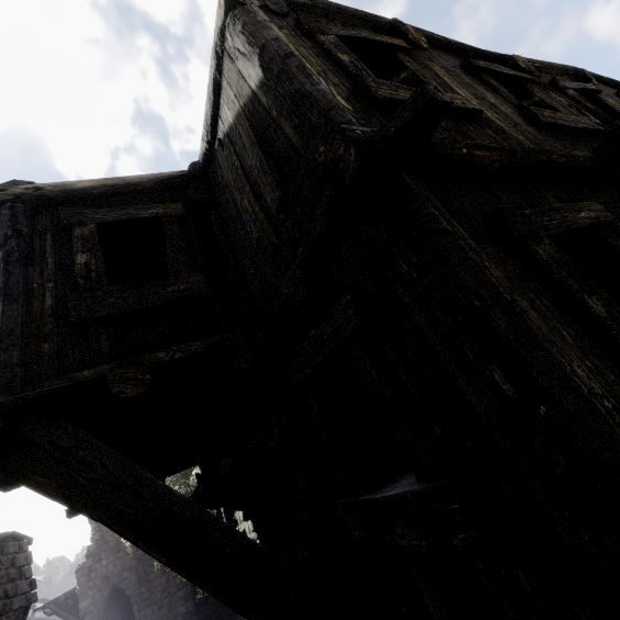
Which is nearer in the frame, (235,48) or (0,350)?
(0,350)

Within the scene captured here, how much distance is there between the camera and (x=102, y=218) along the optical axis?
13.6 feet

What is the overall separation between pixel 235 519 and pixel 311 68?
23.1 ft

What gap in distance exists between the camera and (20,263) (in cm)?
350

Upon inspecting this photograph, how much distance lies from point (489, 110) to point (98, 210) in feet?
14.6

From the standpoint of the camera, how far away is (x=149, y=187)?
475 centimetres

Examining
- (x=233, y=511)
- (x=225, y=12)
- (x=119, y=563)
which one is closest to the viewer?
(x=225, y=12)

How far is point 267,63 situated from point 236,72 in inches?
29.2

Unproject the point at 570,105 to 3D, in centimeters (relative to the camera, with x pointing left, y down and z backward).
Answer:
(-360, -281, -492)

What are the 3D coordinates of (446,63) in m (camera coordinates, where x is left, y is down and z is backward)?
(-1.64, -2.97, -4.34)

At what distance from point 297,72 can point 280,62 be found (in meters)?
0.24

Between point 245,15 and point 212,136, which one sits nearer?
point 245,15

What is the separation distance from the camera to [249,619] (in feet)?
8.20

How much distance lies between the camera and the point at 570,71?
633cm

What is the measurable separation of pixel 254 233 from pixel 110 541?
28329 millimetres

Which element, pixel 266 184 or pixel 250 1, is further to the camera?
pixel 250 1

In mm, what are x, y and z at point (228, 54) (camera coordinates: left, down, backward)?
(770, -2418, -3466)

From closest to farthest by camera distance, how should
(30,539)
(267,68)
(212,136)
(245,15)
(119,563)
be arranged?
1. (267,68)
2. (245,15)
3. (212,136)
4. (30,539)
5. (119,563)

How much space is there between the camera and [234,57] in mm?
3355

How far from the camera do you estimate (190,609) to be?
71.1 feet

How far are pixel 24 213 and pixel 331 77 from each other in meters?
3.50

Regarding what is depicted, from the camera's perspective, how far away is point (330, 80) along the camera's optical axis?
2730mm

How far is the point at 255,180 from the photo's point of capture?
11.0 ft
